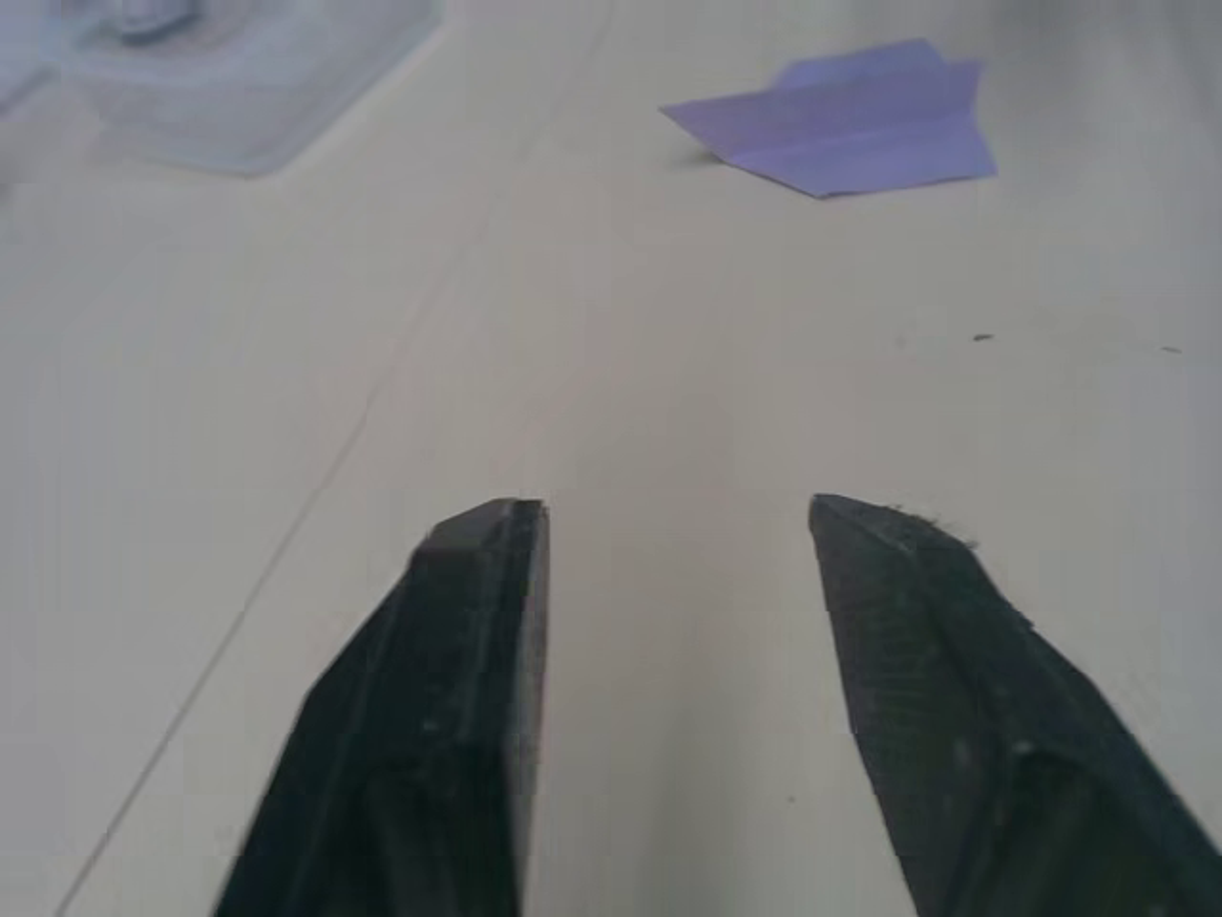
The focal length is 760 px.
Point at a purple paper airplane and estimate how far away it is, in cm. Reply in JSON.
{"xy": [841, 140], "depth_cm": 33.8}
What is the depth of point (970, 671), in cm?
6.1
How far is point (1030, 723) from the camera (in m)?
0.06
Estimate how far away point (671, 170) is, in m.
0.35
